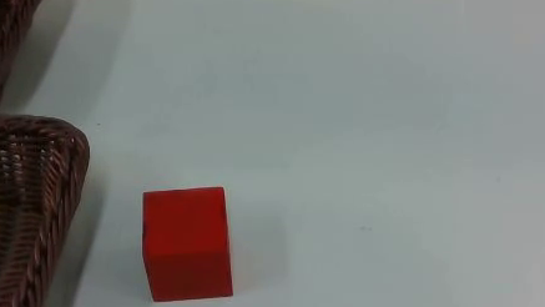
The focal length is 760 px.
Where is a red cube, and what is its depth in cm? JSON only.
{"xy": [185, 236], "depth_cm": 43.6}
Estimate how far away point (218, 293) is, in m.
0.465
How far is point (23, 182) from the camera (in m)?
0.499
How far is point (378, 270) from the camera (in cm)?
47.3
